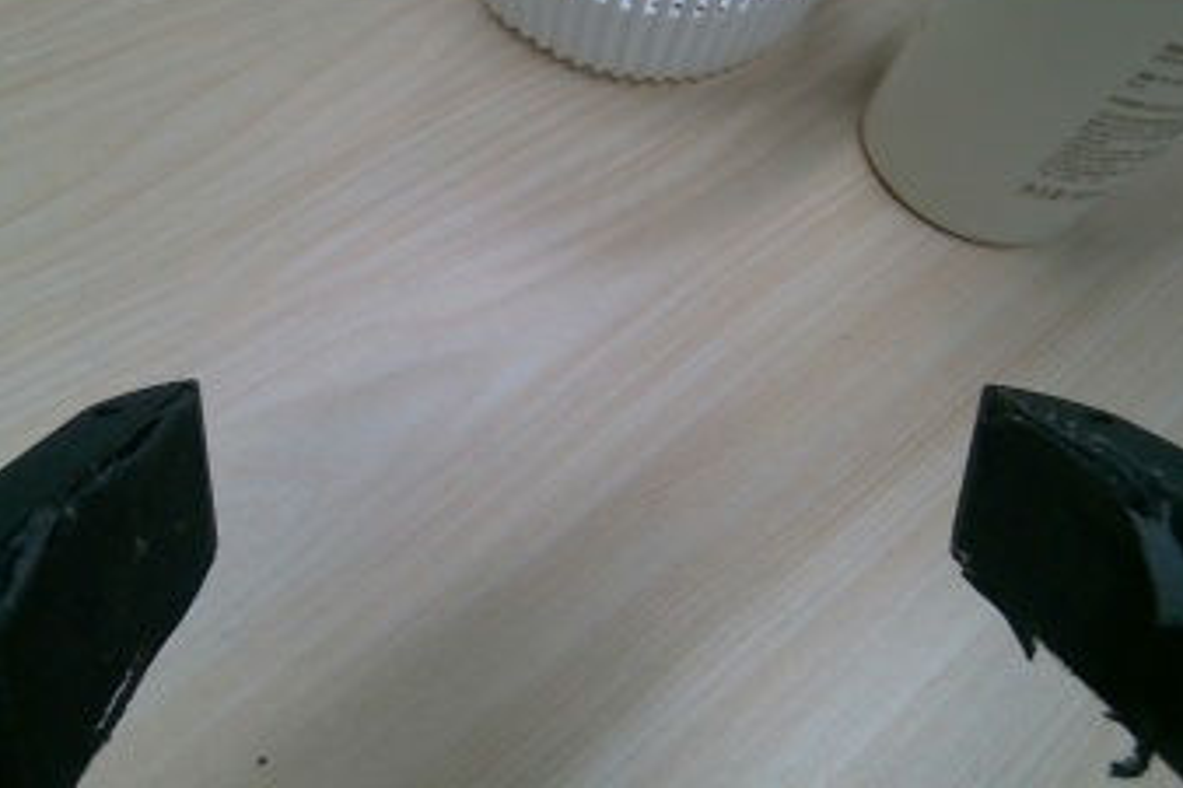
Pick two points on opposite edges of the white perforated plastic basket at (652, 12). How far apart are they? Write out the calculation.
Physical size ≈ 10.8 cm
Edges: (495, 14), (806, 14)
Apparent size = 806 - 495 = 311 px
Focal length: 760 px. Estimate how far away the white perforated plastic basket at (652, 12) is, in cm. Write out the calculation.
Depth = focal length · physical size / apparent size = 760 · 10.8 / 311 = 26.4 cm
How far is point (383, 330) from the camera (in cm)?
21.6
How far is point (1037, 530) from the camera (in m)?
0.067
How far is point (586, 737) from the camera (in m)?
0.173
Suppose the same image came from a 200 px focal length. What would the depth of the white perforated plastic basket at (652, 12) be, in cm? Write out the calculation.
Depth = focal length · physical size / apparent size = 200 · 10.8 / 311 = 6.9 cm
